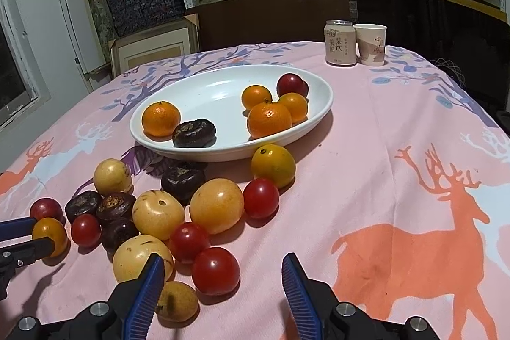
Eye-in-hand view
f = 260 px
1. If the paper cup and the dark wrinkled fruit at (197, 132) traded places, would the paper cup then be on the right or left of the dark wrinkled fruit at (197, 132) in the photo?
left
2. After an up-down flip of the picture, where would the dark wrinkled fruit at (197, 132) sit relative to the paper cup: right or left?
left
